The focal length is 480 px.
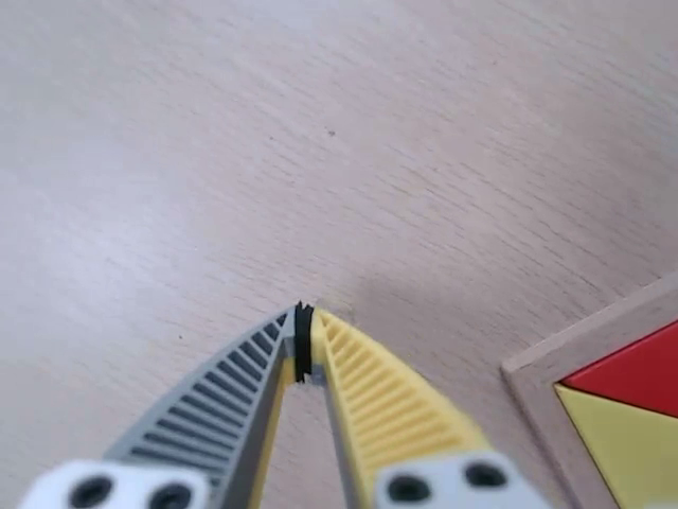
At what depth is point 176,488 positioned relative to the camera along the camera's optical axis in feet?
0.23

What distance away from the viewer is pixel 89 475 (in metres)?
0.07

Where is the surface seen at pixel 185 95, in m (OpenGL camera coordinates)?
(-0.042, 0.045, -0.144)

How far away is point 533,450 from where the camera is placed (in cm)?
15.3

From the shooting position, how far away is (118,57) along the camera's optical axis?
0.14m

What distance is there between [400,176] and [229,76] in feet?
0.19

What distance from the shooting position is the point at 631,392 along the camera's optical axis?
0.477 ft

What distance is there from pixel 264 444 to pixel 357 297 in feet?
0.21

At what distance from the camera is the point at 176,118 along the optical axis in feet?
0.47

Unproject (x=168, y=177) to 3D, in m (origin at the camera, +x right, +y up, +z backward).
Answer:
(-0.048, 0.021, -0.146)

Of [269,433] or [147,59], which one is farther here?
[147,59]

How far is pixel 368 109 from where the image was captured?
14.3 cm

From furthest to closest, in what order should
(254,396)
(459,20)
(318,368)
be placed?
1. (459,20)
2. (318,368)
3. (254,396)

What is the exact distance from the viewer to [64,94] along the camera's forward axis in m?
0.14

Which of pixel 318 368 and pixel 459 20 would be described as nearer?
pixel 318 368

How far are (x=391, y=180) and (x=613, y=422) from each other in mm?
100

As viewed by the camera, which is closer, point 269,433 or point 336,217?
point 269,433

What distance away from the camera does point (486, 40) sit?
0.14 meters

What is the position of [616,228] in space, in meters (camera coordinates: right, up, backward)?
(0.087, 0.006, -0.146)

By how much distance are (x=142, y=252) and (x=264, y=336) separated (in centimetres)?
5.8

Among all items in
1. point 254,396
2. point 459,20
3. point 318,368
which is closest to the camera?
point 254,396

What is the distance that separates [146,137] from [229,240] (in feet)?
0.13
